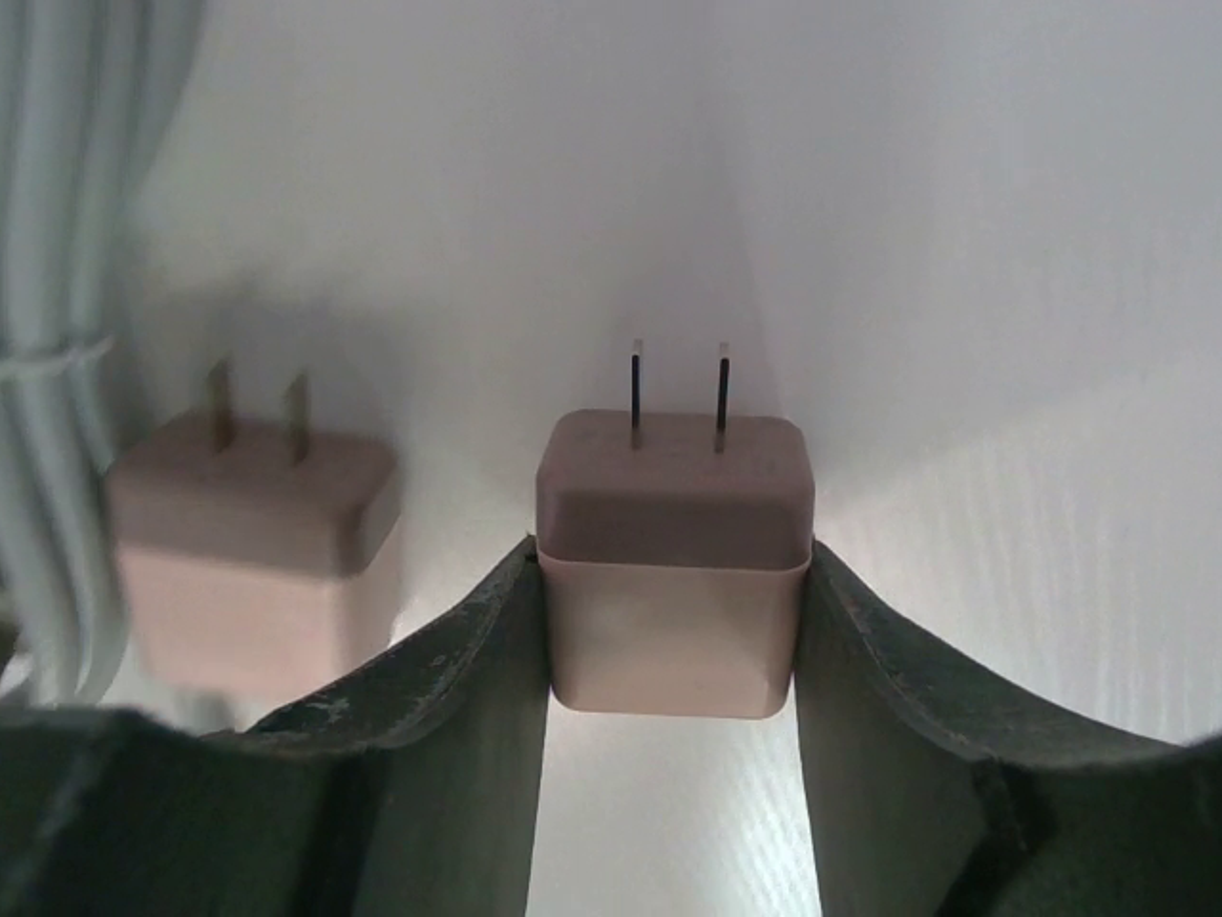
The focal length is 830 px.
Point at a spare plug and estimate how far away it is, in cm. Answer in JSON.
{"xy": [249, 545], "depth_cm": 13.1}
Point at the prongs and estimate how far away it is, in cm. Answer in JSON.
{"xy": [722, 402], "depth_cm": 14.3}
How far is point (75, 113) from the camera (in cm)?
11.1
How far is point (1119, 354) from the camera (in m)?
0.140
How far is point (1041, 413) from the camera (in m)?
0.146
